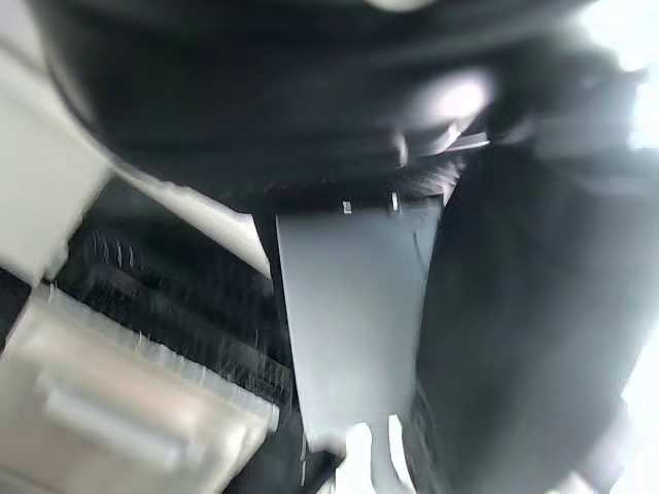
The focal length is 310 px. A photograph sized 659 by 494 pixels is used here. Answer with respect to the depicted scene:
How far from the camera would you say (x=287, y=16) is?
7.2 cm

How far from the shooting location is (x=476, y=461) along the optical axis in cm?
7.9

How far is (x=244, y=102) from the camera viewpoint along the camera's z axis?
79mm

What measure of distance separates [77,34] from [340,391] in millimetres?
139

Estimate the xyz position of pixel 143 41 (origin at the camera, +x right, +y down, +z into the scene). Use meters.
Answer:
(-0.048, -0.052, 0.074)

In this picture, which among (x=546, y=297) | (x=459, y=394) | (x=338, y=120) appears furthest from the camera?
(x=459, y=394)

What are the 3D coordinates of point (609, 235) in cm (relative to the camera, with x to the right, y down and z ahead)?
(7.6, -0.7, 8.9)

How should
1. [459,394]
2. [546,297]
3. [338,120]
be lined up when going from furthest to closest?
[459,394]
[546,297]
[338,120]

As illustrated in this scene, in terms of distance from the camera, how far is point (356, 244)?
0.059m

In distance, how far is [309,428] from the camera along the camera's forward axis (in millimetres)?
73

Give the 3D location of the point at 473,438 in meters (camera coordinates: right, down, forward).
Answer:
(0.047, 0.066, 0.114)

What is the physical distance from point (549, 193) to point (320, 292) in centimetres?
8.4

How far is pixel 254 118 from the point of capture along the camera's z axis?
0.262 feet

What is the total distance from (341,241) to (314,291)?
11 mm

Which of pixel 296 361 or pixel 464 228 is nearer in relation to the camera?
pixel 296 361

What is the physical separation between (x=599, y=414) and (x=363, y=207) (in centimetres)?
8.0

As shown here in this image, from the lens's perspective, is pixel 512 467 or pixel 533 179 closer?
pixel 512 467

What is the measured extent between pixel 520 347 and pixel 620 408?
0.97 inches

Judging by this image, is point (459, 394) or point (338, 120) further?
point (459, 394)

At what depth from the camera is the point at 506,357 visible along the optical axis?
8.6 cm

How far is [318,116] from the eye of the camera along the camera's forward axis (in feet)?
0.208

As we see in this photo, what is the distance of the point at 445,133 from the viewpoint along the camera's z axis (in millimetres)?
67

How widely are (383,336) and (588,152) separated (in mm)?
76
